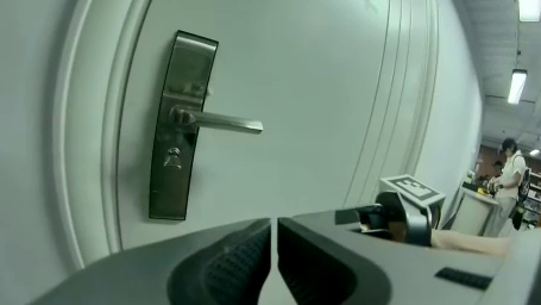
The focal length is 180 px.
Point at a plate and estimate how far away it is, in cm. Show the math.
Location: (181, 186)
Endpoints: (155, 123), (198, 131)
Size in pixels = √((198 - 155)² + (131 - 123)²) = 44 px
Physical size ≈ 6.8 cm
Depth = focal length × physical size / size in pixels = 180 × 6.8 / 44 = 27.8 cm
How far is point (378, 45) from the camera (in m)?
0.438
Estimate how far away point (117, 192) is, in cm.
24.5
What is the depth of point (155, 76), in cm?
24.3
